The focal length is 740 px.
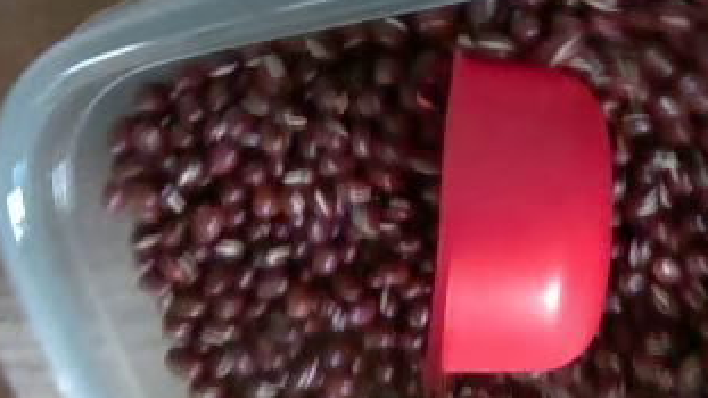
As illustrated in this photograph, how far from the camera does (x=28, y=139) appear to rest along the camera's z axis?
0.14 meters

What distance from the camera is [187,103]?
0.476ft

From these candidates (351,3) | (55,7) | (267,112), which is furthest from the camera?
(55,7)

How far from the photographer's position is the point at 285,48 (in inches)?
5.35

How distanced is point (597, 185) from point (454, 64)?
3.1 cm

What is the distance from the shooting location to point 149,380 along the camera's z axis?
163mm

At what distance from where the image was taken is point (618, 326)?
142mm

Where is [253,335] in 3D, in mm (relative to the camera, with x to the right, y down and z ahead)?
(-20, 28, 161)

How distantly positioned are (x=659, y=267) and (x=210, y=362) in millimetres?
95

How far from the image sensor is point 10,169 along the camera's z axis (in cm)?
13.8

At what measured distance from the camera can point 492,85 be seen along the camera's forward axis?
12.0cm

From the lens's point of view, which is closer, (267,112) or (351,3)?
(351,3)

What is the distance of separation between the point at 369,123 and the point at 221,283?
4.8cm

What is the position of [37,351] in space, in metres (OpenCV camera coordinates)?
(-0.107, 0.052, 0.272)

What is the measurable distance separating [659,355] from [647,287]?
15 mm

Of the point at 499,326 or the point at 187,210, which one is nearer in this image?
the point at 499,326

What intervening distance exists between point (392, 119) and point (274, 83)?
0.077 ft

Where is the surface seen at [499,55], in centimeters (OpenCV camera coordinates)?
(2.5, -2.5, 12.3)

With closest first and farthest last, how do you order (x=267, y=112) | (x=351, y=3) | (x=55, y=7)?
1. (x=351, y=3)
2. (x=267, y=112)
3. (x=55, y=7)

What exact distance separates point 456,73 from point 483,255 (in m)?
0.03

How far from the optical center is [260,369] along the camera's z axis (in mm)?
164

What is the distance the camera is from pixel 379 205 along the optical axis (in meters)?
0.14

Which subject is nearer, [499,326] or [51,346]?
[499,326]
